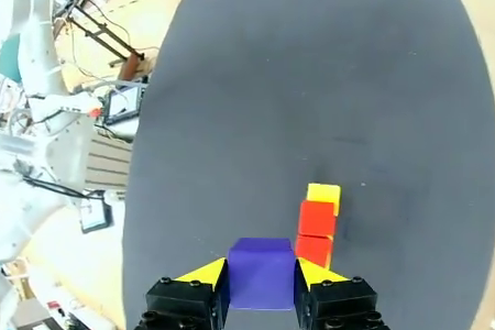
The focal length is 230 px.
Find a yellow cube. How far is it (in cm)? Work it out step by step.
Location: (318, 190)
Opposite edges: (307, 196), (339, 200)
Size in pixels = √((339 − 307)² + (200 − 196)²) = 32 px
Real size ≈ 3.2 cm
Distance from the camera = focal length × real size / size in pixels = 230 × 3.2 / 32 = 23.0 cm
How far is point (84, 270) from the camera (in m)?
1.262
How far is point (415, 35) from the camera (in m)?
0.304
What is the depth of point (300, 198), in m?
0.318
